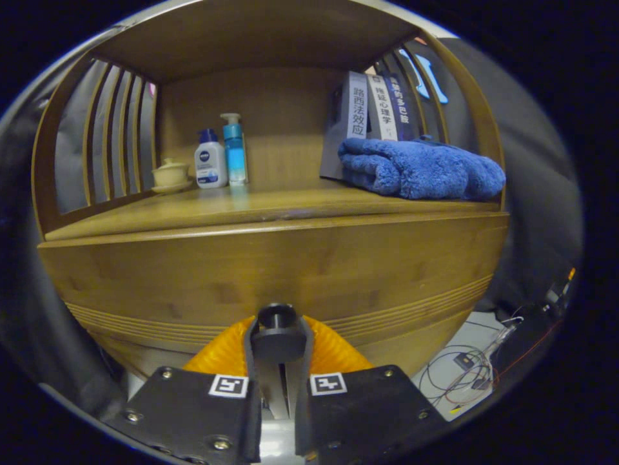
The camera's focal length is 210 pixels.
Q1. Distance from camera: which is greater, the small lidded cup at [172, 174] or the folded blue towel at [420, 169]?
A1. The small lidded cup

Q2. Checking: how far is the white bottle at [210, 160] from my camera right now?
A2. Approximately 35.3 centimeters

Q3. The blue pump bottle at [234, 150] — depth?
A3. Approximately 37.1 centimeters

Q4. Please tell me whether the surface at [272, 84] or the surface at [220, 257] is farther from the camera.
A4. The surface at [272, 84]

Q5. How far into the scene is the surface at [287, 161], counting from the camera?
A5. Approximately 46.9 centimeters

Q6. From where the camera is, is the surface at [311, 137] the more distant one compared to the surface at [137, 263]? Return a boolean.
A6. True

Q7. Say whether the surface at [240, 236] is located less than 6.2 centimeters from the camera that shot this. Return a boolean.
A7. False

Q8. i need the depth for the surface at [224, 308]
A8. Approximately 13.1 centimeters

